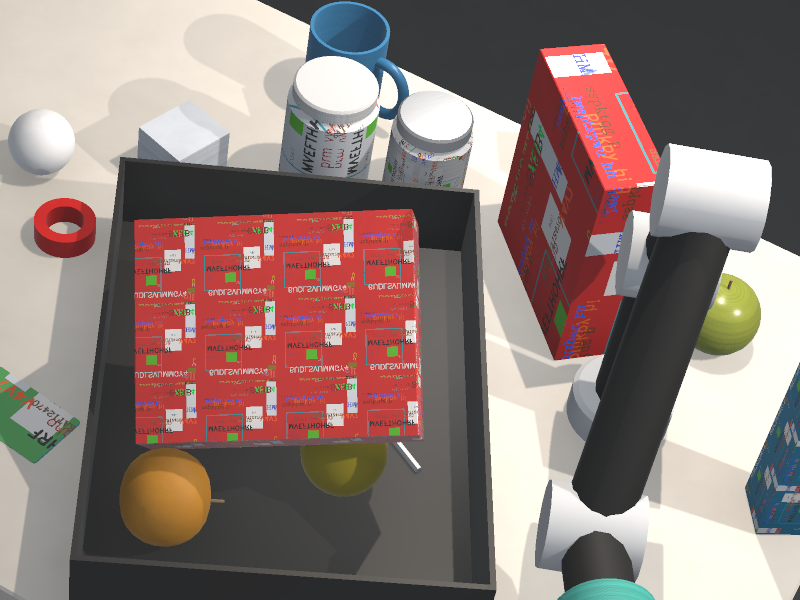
* **the jar located at (330, 119) camera depth (cm):** 167
* **viewer distance to the ball located at (41, 141) (cm):** 170
* **the block located at (184, 137) depth (cm):** 173
* **the surface at (246, 406)/the surface at (124, 252) closer to camera:** surface at (246, 406)
* **the box located at (575, 194) range from camera (cm):** 159
* **more distant: the surface at (392, 42) or the surface at (212, 406):** surface at (392, 42)
* **d(the box located at (575, 194), the ball located at (41, 141)) (cm):** 46
* **camera-to-surface at (654, 139) distance (cm):** 299
